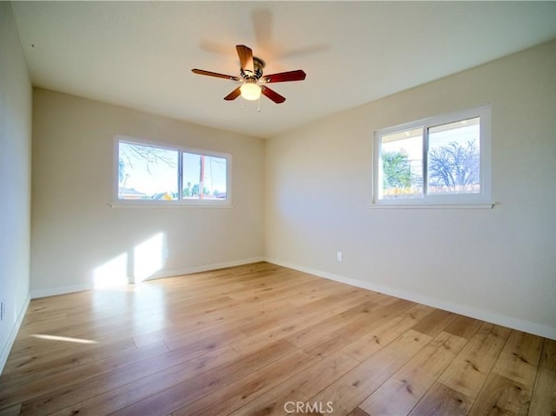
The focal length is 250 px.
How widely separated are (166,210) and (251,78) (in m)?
2.51

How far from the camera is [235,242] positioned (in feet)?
15.3

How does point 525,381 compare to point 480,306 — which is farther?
point 480,306

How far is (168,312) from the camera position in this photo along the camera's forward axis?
2.56m

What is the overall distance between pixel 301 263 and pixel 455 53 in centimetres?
333

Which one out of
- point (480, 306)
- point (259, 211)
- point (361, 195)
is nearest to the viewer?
point (480, 306)

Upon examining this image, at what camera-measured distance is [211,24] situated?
193 centimetres

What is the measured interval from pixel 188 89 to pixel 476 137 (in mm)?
3136

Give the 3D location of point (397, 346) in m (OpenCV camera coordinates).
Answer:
(0.91, 1.06, 1.88)

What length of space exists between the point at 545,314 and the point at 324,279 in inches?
90.6

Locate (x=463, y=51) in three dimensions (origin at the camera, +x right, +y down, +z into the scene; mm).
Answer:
(1619, -1373, 2145)

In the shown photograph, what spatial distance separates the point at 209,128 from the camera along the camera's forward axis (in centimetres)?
435

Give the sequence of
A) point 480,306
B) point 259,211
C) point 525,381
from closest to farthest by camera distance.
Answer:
point 525,381 < point 480,306 < point 259,211

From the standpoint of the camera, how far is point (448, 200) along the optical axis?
8.47 feet

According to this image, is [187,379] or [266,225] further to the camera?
[266,225]

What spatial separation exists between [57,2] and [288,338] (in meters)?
2.93

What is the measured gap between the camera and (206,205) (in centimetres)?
433

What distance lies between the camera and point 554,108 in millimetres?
1974

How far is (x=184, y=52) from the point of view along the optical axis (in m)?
2.27

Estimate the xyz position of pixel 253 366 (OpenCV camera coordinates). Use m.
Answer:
(-0.16, 1.05, 1.66)

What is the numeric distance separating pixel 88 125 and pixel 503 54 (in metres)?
4.62

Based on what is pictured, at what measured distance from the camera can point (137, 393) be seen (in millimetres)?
1442

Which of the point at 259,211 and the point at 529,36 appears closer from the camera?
the point at 529,36
